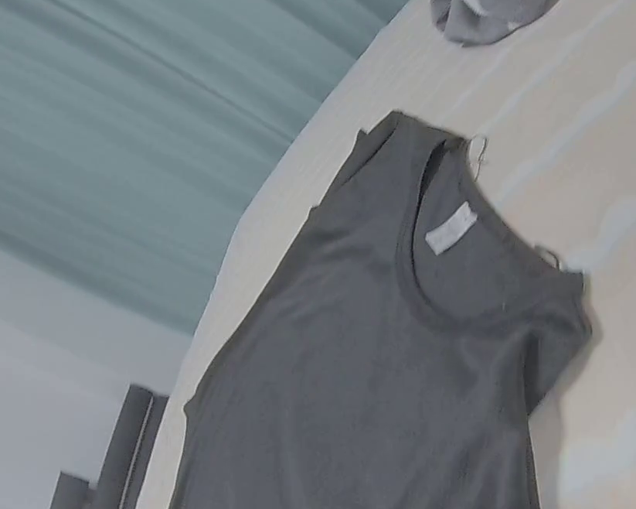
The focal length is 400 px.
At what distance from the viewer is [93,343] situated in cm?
240.6

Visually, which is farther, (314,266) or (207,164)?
(207,164)

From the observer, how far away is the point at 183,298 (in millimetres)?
2646

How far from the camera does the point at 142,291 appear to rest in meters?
2.622

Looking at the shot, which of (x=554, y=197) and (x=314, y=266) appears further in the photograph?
(x=314, y=266)

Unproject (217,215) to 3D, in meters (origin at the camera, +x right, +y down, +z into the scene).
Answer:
(-0.512, -0.203, 2.100)

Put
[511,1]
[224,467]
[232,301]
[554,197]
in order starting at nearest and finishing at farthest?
1. [554,197]
2. [511,1]
3. [224,467]
4. [232,301]

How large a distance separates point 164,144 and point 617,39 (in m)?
1.918

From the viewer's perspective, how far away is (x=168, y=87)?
166.7cm

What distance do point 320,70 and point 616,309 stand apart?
1604 mm

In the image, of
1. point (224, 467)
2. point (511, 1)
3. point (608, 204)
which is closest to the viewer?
point (608, 204)

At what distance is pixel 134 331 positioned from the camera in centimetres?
265.2

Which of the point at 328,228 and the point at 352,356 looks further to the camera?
the point at 328,228

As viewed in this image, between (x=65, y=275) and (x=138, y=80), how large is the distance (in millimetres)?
1503

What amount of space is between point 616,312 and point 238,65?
1700 millimetres

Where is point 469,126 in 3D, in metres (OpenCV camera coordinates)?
(0.110, -0.101, 0.290)

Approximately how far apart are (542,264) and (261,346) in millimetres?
350

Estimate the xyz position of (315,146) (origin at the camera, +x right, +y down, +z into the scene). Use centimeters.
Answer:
(-0.9, -23.7, 90.2)

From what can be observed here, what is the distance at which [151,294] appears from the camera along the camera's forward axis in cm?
263.5

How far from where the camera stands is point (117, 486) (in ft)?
6.260

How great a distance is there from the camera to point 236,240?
1366 millimetres

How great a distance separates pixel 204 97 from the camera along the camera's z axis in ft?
5.522

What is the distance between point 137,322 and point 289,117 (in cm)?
181.6
